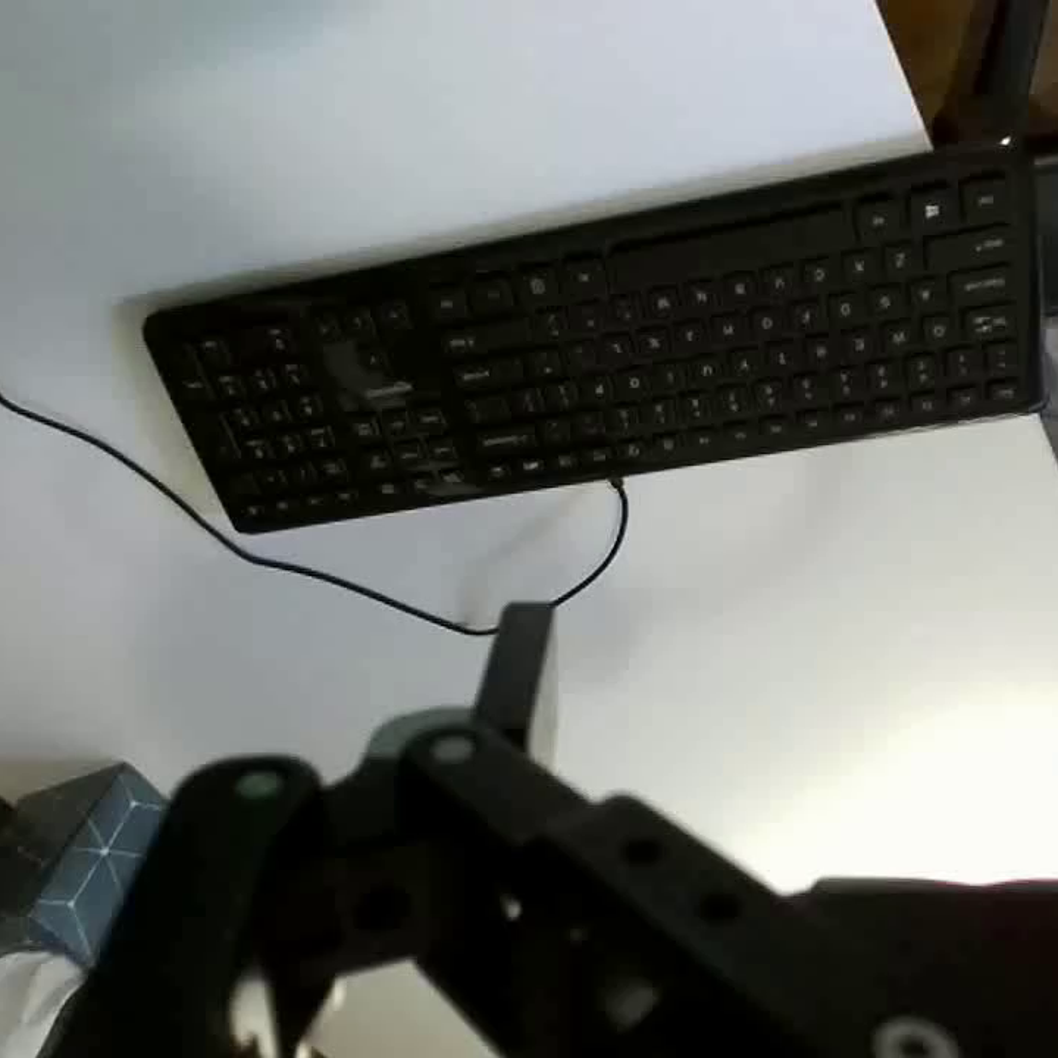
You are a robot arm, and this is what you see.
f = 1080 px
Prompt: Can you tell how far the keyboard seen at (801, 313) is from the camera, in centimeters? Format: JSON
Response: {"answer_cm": 51.7}

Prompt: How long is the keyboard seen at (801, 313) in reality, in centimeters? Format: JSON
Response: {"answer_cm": 44.6}

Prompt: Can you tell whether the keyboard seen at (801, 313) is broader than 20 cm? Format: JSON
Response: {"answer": false}

